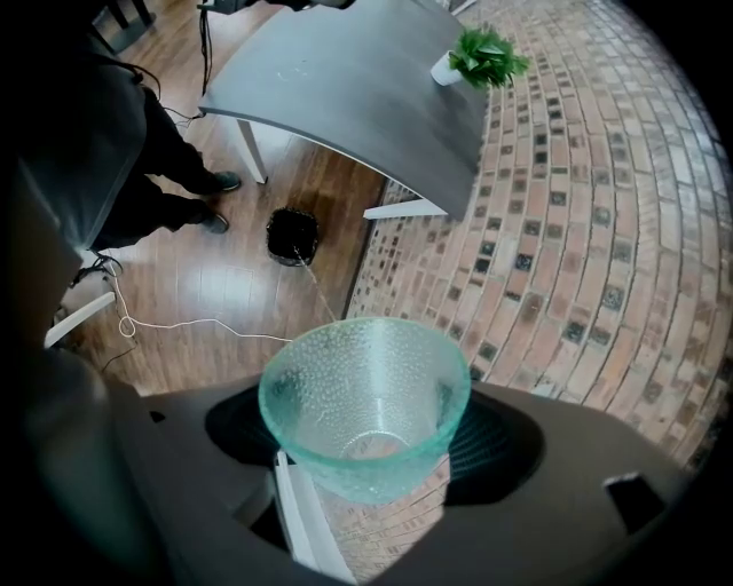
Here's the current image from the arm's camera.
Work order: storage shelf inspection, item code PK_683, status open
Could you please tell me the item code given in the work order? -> The item code is PK_683.
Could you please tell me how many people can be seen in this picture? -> One person can be seen, partly in view.
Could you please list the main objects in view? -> Glass bowl, table, potted plant, black bin, white cable
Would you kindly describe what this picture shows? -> A greenish clear glass bowl is held by a gripper in a room with a wooden floor, a brick wall and a grey table with a green plant on it.
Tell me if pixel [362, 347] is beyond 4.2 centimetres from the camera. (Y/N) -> Y
